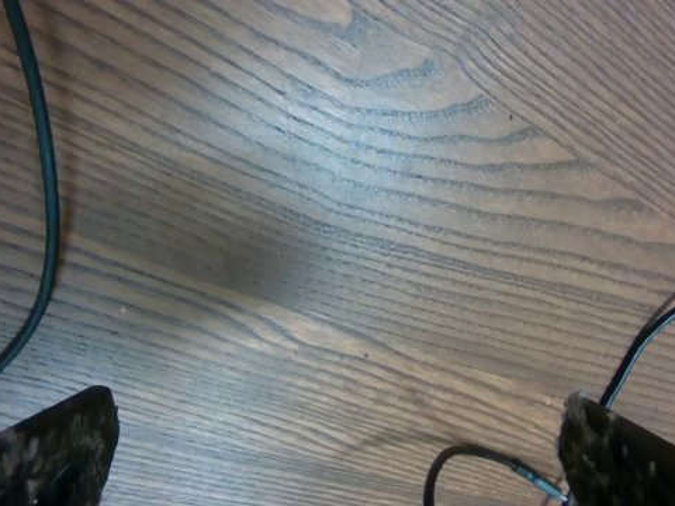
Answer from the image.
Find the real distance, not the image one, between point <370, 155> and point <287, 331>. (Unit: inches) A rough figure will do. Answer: Around 3 inches.
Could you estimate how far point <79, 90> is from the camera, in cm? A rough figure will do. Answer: About 16 centimetres.
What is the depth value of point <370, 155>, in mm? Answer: Looks like 194 millimetres.
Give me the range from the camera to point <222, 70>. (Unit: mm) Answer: Approximately 169 millimetres.
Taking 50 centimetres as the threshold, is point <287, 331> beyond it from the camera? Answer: no
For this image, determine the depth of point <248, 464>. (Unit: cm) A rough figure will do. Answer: I'd estimate 22 centimetres.
